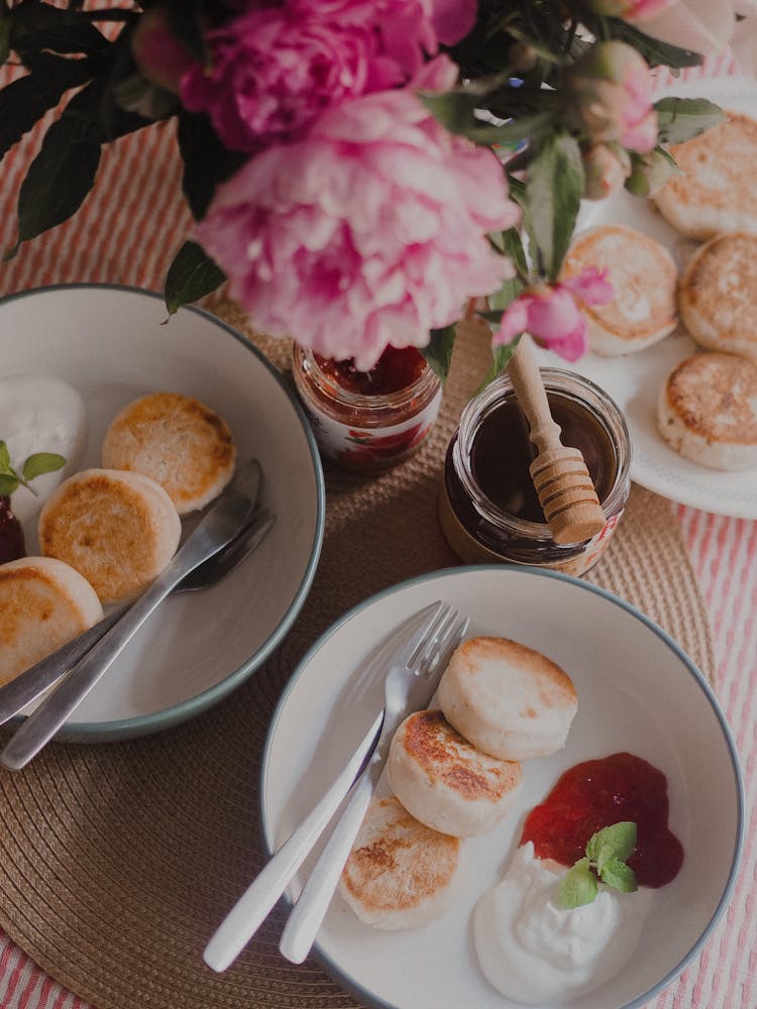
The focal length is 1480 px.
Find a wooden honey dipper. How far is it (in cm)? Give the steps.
Pixel: (554, 458)
Edges: (518, 345), (582, 541)
Apparent size = sqrt((582 - 518)^2 + (541 - 345)^2) = 206 px
True size: about 9.2 cm
Depth = focal length * true size / apparent size = 1480 * 9.2 / 206 = 66.1 cm
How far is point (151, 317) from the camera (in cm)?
76.3
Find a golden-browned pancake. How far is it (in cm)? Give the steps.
Pixel: (111, 530)
Edges: (45, 502), (172, 556)
Apparent size = sqrt((172 - 45)^2 + (556 - 502)^2) = 138 px
True size: about 6.7 cm
Depth = focal length * true size / apparent size = 1480 * 6.7 / 138 = 71.9 cm
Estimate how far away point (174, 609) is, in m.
0.750
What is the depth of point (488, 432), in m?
0.736
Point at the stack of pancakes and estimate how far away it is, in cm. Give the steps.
Pixel: (454, 778)
Edges: (363, 921), (535, 651)
Apparent size = sqrt((535 - 363)^2 + (921 - 651)^2) = 320 px
True size: about 15.2 cm
Depth = focal length * true size / apparent size = 1480 * 15.2 / 320 = 70.3 cm
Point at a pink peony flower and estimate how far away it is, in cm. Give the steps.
Pixel: (362, 229)
Edges: (229, 274), (505, 181)
Apparent size = sqrt((505 - 229)^2 + (274 - 181)^2) = 291 px
True size: about 9.4 cm
Depth = focal length * true size / apparent size = 1480 * 9.4 / 291 = 47.8 cm
